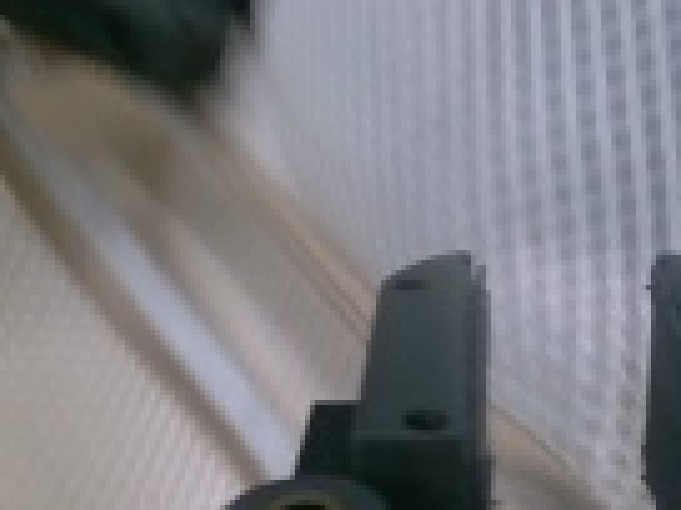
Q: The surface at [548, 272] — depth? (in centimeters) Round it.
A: Depth: 19 centimeters.
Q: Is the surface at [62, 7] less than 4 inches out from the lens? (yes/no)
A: no
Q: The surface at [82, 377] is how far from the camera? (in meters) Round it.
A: That's 0.23 meters.
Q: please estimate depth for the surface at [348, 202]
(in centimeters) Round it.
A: The camera is 23 centimeters from the surface at [348, 202].
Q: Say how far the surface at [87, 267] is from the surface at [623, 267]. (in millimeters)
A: ~119 millimeters
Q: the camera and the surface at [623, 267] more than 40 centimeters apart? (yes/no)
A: no
